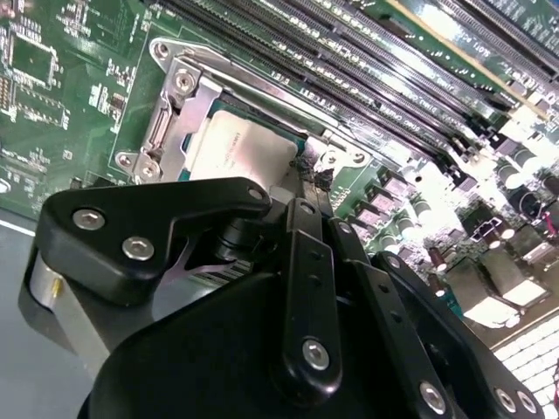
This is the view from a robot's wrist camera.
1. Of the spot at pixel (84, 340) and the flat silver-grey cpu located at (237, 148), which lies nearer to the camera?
the spot at pixel (84, 340)
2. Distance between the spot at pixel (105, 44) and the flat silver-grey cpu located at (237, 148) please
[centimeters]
about 6.5 centimeters
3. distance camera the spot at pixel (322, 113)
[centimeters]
about 14.6 centimeters
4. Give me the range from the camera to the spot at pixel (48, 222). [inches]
about 2.7 inches
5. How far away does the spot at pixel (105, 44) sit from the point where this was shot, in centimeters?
about 13.3 centimeters
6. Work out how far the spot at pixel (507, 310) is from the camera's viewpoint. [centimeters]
about 17.5 centimeters
